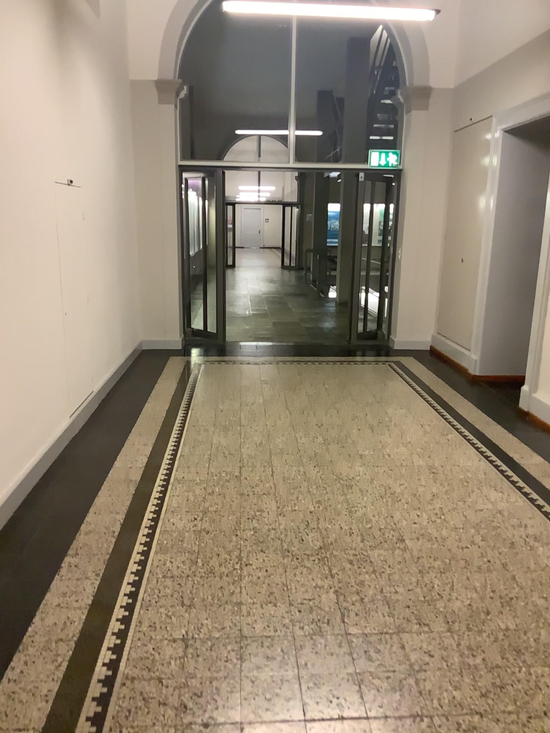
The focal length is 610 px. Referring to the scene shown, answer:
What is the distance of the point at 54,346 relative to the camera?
12.7 feet

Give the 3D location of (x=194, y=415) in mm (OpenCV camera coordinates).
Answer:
(-621, 446, 4777)

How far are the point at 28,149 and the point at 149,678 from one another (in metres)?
2.79

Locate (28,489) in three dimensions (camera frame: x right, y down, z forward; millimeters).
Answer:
(-1368, 732, 3393)

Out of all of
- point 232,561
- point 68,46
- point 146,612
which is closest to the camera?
point 146,612

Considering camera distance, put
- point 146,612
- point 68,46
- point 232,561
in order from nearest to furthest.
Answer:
1. point 146,612
2. point 232,561
3. point 68,46

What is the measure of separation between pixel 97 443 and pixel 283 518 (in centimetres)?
161

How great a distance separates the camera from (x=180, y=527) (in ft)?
10.1

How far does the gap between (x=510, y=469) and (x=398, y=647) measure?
6.55 feet

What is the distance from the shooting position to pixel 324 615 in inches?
94.1

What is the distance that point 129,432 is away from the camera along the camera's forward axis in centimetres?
438

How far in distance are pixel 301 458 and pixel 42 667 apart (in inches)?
85.2

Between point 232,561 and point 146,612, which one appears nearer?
point 146,612

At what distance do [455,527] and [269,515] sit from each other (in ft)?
3.14

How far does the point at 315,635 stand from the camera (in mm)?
2273

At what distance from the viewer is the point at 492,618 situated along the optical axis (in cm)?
240

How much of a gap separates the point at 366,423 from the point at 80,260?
8.13 ft

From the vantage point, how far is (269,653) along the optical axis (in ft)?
7.15

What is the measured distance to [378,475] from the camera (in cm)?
373

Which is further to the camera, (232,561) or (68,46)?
(68,46)

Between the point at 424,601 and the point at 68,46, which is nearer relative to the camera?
the point at 424,601

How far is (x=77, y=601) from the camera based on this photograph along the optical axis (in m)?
2.44

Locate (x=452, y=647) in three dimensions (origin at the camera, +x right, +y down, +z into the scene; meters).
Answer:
(0.66, 1.06, 2.23)
